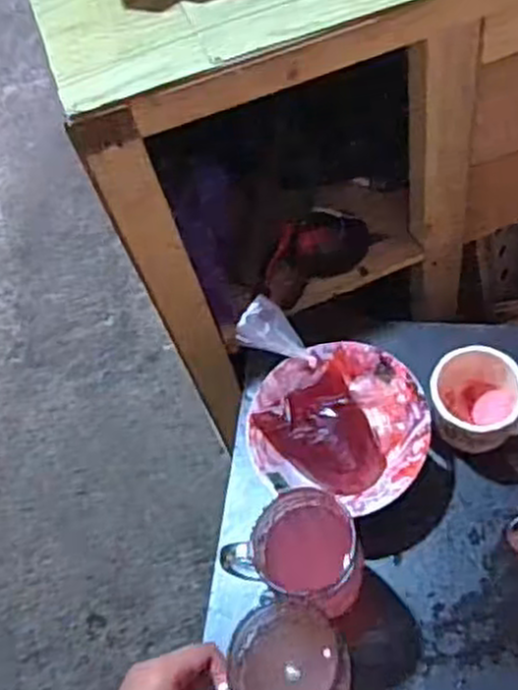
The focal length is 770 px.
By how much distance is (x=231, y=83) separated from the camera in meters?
0.563

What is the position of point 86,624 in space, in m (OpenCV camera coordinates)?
(-0.311, 0.508, 1.481)

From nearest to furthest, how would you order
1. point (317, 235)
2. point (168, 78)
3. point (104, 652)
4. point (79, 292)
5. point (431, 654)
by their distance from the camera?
point (168, 78), point (431, 654), point (317, 235), point (104, 652), point (79, 292)

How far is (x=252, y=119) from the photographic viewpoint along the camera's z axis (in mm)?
814

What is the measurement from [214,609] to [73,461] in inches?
42.45

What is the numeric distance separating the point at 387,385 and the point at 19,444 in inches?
47.36

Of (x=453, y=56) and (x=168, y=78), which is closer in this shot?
(x=168, y=78)

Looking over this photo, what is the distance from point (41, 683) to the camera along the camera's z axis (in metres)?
1.449

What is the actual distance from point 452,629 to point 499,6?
50.8 centimetres

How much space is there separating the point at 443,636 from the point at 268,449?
207mm

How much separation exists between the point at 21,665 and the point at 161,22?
1.265 m

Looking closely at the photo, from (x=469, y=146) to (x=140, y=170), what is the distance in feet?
1.060

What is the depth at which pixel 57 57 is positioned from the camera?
0.583m

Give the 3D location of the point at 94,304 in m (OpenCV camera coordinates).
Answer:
(-0.377, -0.099, 1.829)

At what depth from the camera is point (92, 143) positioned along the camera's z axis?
0.568 meters

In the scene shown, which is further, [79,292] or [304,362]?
[79,292]

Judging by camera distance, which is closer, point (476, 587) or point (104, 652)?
point (476, 587)

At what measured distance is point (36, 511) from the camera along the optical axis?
5.337 ft

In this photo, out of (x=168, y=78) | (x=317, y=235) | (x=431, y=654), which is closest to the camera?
(x=168, y=78)

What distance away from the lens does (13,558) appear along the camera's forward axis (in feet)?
5.207

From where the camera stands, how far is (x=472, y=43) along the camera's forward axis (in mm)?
616

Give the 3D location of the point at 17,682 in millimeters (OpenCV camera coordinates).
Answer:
(-424, 596, 1459)

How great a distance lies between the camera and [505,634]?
2.028 ft
